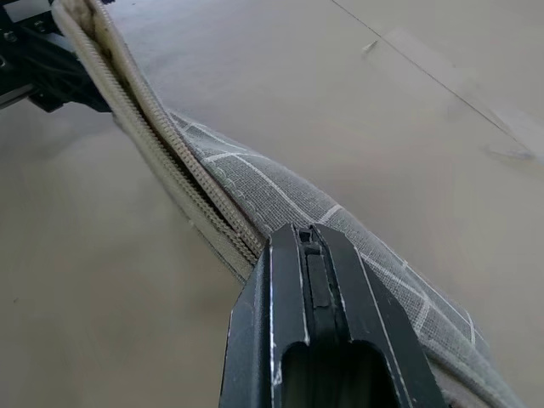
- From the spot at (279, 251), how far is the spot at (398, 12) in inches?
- about 13.5in
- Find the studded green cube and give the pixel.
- I'd need a view that shows the studded green cube, and this one doesn't.
